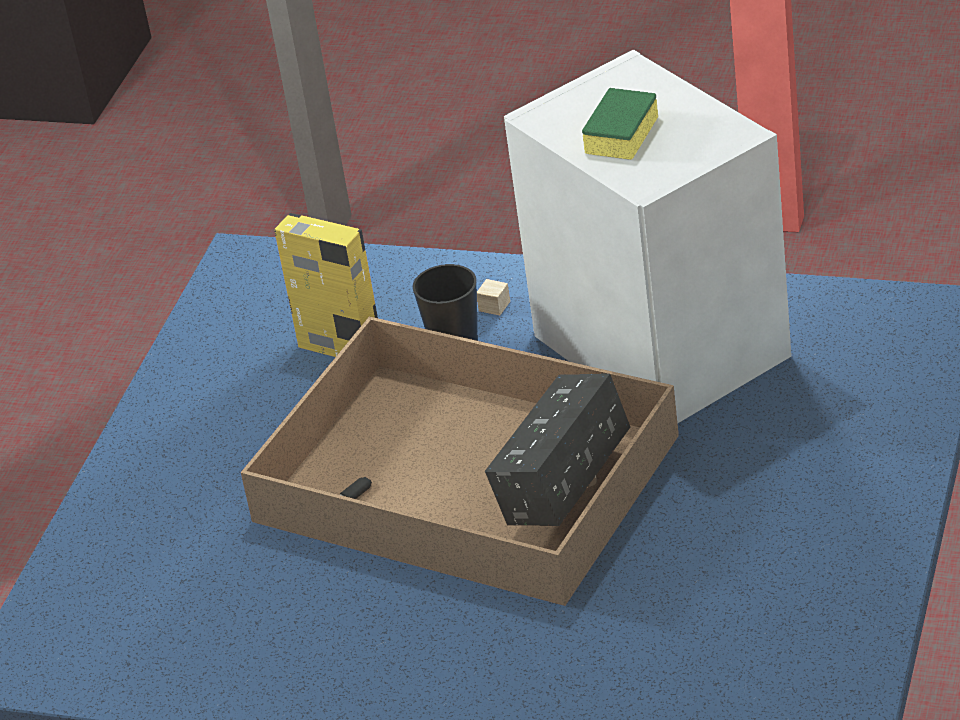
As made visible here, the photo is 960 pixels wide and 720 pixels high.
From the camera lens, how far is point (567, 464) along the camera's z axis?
9.995ft

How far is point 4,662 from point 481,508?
1.824ft

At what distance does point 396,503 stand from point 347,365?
0.694 ft

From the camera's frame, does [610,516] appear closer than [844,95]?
Yes

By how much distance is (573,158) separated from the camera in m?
3.101

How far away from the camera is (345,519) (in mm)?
3086

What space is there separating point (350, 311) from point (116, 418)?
0.312 m

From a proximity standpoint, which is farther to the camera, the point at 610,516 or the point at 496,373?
the point at 496,373

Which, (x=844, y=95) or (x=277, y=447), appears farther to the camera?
(x=844, y=95)

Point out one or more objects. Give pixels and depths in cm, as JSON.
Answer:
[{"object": "cup", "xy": [448, 300], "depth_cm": 335.0}, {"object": "box", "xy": [558, 450], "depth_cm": 303.2}]

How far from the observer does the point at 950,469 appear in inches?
121.84

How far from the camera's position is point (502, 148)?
529.3 cm

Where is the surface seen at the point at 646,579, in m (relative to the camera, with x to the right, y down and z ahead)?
(0.181, 0.239, 3.016)

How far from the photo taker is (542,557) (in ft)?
9.734

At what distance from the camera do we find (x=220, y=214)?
523.5cm

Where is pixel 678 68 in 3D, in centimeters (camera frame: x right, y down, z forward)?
(38.9, -57.1, 543.6)

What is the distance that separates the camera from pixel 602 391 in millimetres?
3110

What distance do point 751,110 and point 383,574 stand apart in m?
1.964
